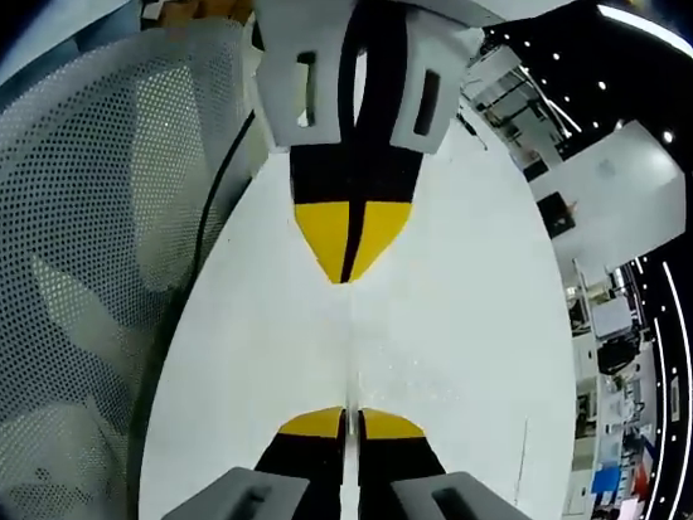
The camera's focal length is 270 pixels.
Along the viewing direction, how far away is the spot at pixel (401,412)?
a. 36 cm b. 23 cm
b. 23 cm

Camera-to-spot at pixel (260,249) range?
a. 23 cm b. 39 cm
a. 23 cm

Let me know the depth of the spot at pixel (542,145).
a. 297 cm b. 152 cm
a. 297 cm

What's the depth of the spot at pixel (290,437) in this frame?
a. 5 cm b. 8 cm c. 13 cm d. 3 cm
b. 8 cm

